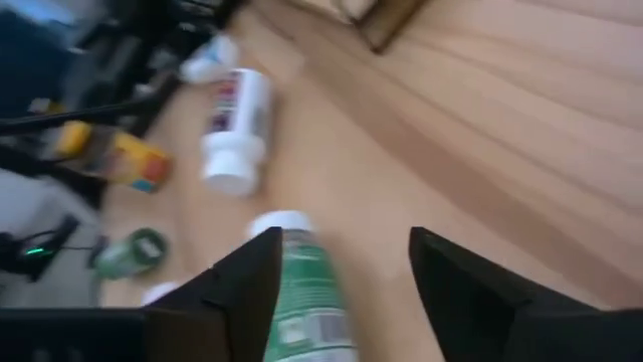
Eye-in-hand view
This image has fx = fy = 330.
### Does the white magenta-labelled bottle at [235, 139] come in narrower than 20 mm?
no

### If someone slid the white cap at [288, 219] over to the white magenta-labelled bottle, would it travel up or down in the frame?
up

